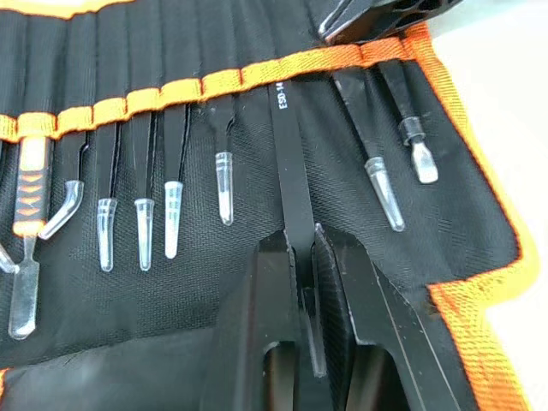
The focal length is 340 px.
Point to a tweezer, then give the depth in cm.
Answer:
(293, 184), 11.3 cm

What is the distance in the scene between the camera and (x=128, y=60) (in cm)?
15.6

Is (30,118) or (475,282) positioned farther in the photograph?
(30,118)

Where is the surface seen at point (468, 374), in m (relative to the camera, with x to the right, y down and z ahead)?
(0.054, 0.047, 0.093)

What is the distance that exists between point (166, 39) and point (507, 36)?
0.493ft

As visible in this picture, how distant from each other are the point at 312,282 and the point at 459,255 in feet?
0.17

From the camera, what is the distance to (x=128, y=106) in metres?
0.14

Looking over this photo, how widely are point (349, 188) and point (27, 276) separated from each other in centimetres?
11.9

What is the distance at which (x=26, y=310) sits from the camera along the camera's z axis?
4.56 inches

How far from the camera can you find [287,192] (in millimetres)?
111

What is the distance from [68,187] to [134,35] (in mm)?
81

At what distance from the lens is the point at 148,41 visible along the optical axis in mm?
157

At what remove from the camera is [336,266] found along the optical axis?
0.237 ft

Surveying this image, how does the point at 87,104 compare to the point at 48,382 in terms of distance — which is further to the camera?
the point at 87,104

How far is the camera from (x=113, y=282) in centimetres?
11.9

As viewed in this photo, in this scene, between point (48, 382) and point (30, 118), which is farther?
point (30, 118)

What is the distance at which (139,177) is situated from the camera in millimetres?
129

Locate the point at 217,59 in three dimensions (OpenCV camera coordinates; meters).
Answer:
(-0.025, -0.063, 0.147)
